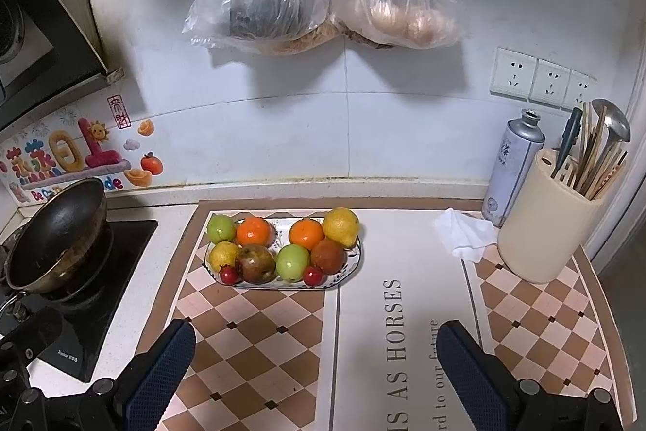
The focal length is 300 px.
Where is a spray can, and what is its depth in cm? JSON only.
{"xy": [514, 167], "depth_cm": 44.4}
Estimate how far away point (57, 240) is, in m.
0.529
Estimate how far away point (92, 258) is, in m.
0.464
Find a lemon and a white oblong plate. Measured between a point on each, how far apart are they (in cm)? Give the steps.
Lemon: pixel (341, 226), depth ≈ 48.2 cm
White oblong plate: pixel (356, 265), depth ≈ 48.1 cm
Offset across the image ≈ 6.7 cm
Depth offset = 48.2 − 48.1 = 0.1 cm
Total distance = √(offset across the image² + depth offset²) = √(6.7² + 0.1²) = 6.7 cm
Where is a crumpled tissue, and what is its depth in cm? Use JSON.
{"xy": [465, 233], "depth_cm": 52.3}
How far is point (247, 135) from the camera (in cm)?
54.8
